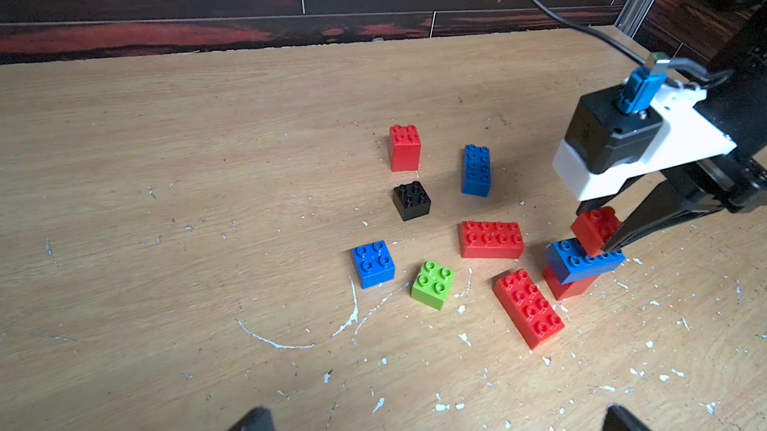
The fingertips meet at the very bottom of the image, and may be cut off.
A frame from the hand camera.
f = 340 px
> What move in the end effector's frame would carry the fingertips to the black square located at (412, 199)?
1.7 cm left, then 4.7 cm down, then 27.0 cm forward
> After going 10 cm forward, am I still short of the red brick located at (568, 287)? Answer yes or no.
Yes
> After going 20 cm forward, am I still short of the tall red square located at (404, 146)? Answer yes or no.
Yes
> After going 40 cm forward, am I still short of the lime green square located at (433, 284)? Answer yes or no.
No
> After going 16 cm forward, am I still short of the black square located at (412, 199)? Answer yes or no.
Yes
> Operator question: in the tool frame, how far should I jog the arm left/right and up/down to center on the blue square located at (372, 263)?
5.1 cm left, then 7.7 cm down
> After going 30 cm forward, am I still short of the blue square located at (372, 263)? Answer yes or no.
No
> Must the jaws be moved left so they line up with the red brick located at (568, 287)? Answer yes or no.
No
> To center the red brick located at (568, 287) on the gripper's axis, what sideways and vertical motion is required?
13.3 cm right, then 10.2 cm down
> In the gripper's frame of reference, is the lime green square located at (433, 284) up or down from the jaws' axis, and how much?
9.2 cm down
